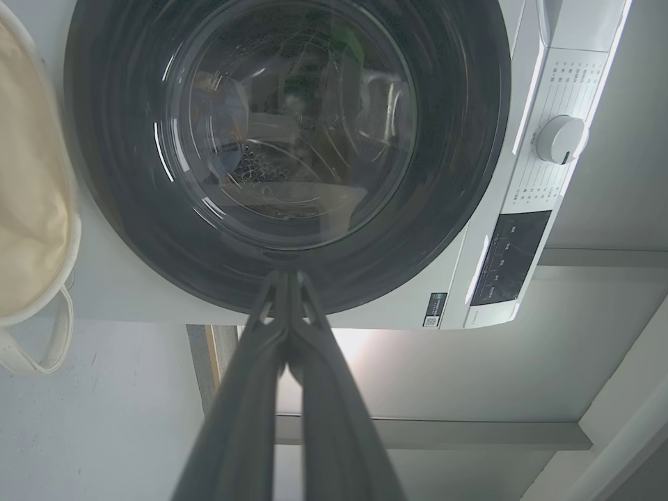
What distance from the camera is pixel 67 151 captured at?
39.3 cm

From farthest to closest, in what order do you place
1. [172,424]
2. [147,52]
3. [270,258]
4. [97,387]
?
1. [172,424]
2. [97,387]
3. [270,258]
4. [147,52]

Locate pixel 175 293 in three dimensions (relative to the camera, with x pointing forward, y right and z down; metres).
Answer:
(0.526, -0.252, 0.069)

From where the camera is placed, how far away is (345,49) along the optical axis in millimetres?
397

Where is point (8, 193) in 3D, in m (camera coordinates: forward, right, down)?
(0.374, -0.404, -0.071)

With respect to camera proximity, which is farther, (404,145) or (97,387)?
(97,387)

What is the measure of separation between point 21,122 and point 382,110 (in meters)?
0.434

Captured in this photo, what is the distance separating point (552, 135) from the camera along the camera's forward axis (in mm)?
471

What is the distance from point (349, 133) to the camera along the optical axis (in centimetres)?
44.1

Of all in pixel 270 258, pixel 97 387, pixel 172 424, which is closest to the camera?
pixel 270 258

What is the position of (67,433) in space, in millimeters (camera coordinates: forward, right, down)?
(690, -584, 406)

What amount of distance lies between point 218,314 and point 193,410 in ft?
4.111

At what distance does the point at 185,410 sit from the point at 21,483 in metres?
0.917

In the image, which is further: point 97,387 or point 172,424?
point 172,424

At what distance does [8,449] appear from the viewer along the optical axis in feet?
1.733

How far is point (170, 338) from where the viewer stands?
1.246 metres

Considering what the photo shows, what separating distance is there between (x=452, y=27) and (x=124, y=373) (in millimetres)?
1081

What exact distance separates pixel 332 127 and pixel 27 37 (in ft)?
1.177

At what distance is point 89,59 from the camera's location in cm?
31.2

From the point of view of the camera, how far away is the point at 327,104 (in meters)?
0.429

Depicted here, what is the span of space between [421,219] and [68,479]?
3.027ft

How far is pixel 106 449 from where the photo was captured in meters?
0.839

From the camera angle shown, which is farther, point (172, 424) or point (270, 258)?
point (172, 424)
